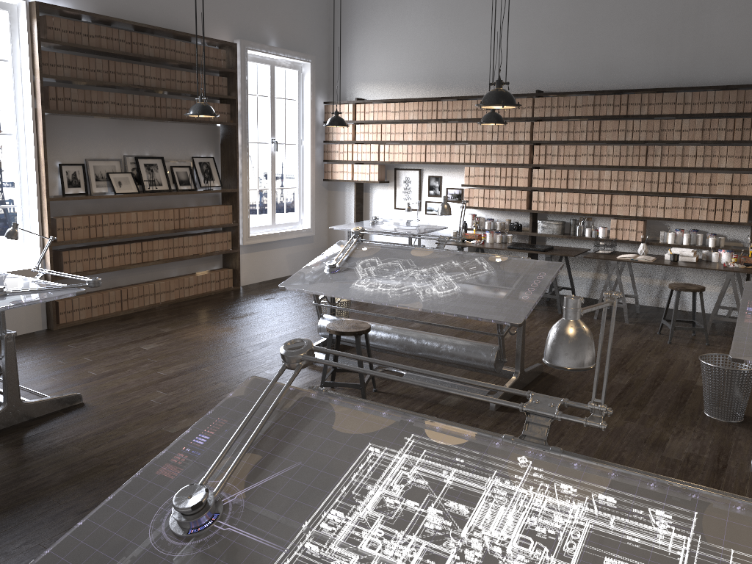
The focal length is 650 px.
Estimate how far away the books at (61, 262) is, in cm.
634.0
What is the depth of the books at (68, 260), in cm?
640.0
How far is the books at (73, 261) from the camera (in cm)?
646.2
